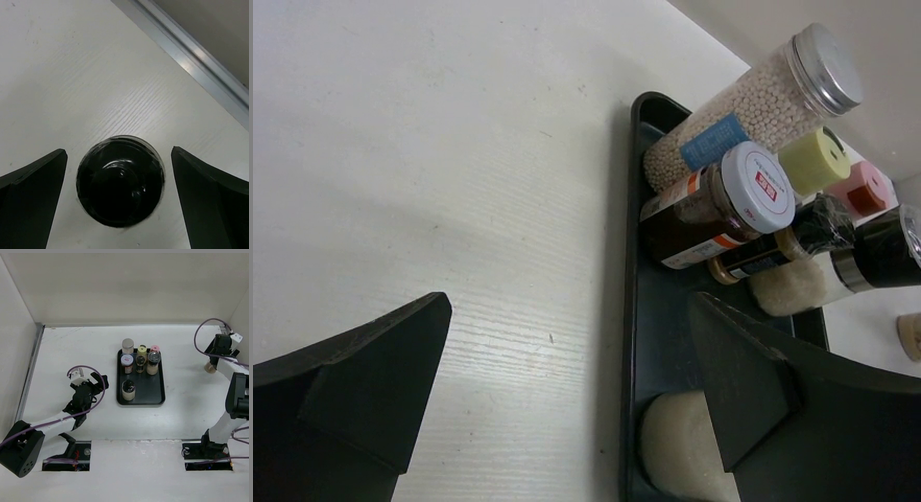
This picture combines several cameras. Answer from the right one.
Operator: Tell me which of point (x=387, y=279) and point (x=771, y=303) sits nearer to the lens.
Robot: Point (x=387, y=279)
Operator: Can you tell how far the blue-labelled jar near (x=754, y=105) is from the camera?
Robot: 26.2 cm
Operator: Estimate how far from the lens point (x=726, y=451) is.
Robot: 11.1 cm
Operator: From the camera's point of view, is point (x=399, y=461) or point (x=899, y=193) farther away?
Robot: Point (x=899, y=193)
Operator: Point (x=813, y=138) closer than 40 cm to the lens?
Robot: Yes
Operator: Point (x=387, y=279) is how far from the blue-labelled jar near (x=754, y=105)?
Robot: 24.5 cm
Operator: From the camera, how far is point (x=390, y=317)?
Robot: 11.8 cm
